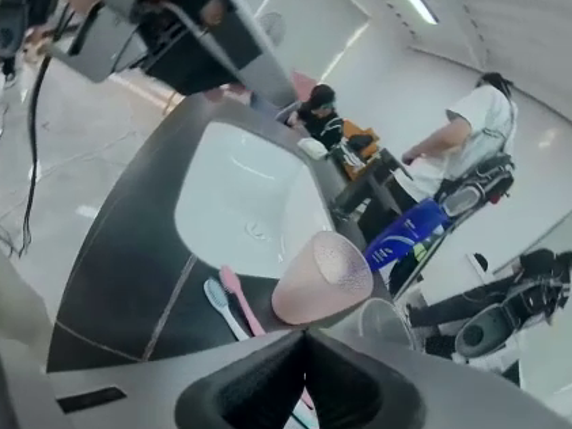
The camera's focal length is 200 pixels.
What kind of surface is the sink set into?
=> A dark countertop
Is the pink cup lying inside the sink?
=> No, it's beside the sink.
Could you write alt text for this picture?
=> A gripper reaches toward toothbrushes and cups beside a white sink, with people in the background.
How wide does the translucent pink cup at (321, 278) measure? (Unit: cm) Just the number.
=> 6.8
